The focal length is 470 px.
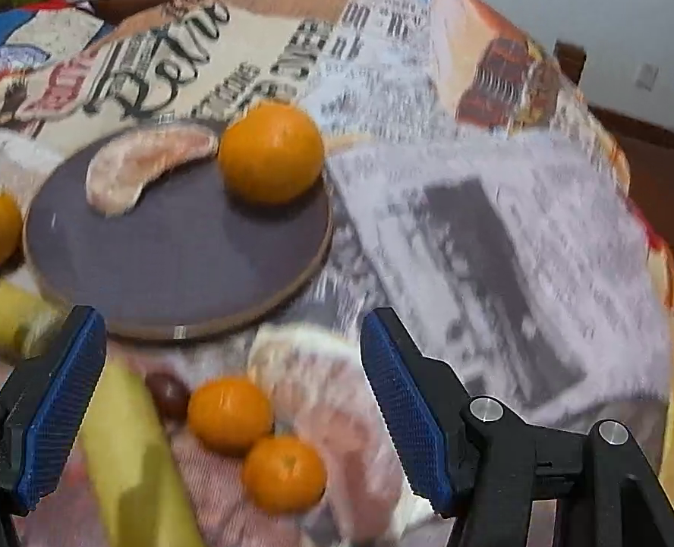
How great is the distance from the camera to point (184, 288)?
0.821 feet

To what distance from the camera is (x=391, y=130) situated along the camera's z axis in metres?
0.368

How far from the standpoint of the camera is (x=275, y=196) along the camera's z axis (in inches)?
10.82

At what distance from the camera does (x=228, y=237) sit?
0.280 metres

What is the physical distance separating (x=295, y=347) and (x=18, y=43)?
1.001m

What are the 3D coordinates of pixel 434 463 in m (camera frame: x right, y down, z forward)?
(0.018, 0.032, 0.075)

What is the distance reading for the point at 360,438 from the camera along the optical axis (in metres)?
0.192

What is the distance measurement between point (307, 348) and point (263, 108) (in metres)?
0.149

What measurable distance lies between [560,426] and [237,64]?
432mm

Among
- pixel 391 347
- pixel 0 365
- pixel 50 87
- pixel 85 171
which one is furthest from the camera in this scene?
pixel 50 87

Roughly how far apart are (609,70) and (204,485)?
5.778 feet

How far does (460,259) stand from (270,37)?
1.166 feet

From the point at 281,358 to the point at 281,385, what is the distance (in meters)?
0.013

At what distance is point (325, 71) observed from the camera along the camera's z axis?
45.7 cm

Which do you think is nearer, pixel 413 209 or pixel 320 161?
pixel 320 161

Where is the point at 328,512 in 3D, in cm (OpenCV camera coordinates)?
(0.1, 10.2, 18.4)

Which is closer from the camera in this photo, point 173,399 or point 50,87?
point 173,399

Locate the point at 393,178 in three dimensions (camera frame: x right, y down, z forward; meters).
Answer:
(0.041, -0.065, 0.325)

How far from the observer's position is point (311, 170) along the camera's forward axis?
27.5cm

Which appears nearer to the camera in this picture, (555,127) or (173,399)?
(173,399)

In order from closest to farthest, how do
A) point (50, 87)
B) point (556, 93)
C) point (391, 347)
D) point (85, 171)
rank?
point (391, 347) → point (85, 171) → point (50, 87) → point (556, 93)

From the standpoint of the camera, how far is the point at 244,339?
0.769 ft

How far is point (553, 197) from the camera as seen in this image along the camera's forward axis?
347 millimetres
